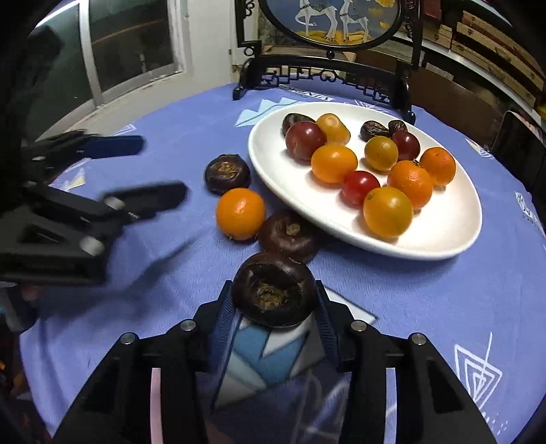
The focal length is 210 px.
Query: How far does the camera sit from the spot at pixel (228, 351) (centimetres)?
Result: 10.4 cm
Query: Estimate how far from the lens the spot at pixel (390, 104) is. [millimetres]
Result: 368 mm
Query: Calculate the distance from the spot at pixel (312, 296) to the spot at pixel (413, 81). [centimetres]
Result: 117.6 cm
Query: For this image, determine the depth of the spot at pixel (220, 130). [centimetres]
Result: 26.6 cm
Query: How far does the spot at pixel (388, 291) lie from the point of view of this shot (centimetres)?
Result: 12.6 cm
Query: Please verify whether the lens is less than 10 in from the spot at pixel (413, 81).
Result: no
